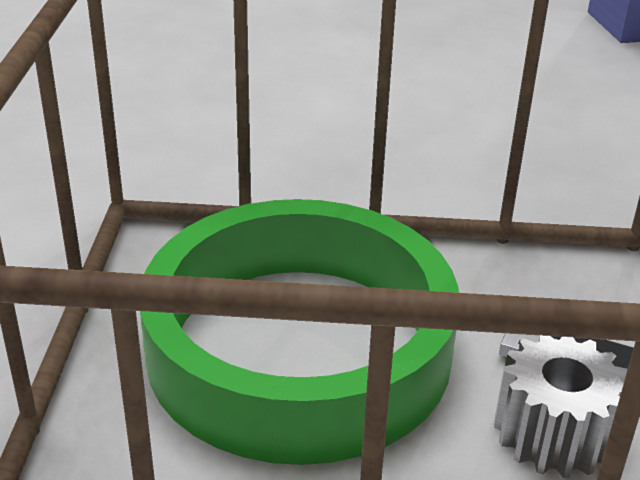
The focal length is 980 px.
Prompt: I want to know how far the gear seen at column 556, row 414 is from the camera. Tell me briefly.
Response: Roughly 25 cm from the viewpoint.

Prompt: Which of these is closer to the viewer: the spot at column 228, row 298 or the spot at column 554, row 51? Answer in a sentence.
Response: Pretty sure it's the spot at column 228, row 298.

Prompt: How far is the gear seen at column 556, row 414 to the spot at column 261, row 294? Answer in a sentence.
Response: My estimate is 11 cm.

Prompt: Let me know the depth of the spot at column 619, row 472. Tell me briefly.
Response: About 19 cm.

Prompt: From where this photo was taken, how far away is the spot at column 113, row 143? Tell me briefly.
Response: 34 cm.

